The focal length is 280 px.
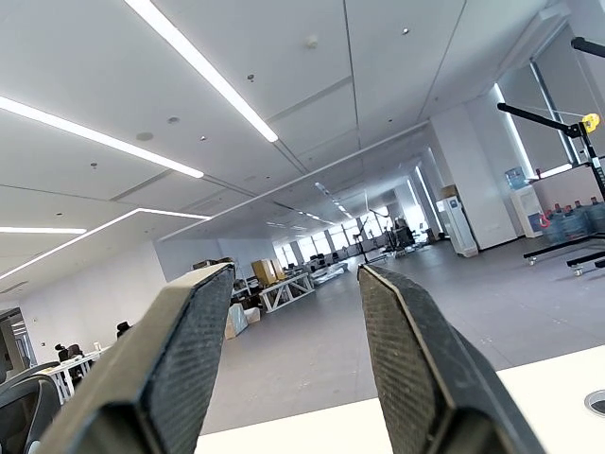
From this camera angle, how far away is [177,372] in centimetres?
6.1

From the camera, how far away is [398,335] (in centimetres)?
6.7

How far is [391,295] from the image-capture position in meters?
0.071

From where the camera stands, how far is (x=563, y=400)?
35.8cm

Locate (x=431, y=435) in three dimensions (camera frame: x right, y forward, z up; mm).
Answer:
(24, 54, -35)

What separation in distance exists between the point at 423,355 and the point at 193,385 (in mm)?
52

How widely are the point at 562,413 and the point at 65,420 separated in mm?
488

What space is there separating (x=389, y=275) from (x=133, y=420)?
0.065m

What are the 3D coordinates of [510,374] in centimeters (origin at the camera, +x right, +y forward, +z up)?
(32.7, 45.1, -19.7)

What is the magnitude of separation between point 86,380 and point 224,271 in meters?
0.045

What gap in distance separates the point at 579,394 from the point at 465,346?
46.7cm

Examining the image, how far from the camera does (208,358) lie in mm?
79

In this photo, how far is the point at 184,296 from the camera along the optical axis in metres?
0.068

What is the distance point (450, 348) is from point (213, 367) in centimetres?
6.2

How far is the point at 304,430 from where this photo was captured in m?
0.492

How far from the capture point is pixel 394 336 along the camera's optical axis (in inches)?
2.72

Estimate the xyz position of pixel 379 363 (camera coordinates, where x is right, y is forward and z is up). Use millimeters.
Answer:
(21, 79, -32)

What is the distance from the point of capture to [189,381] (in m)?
0.067
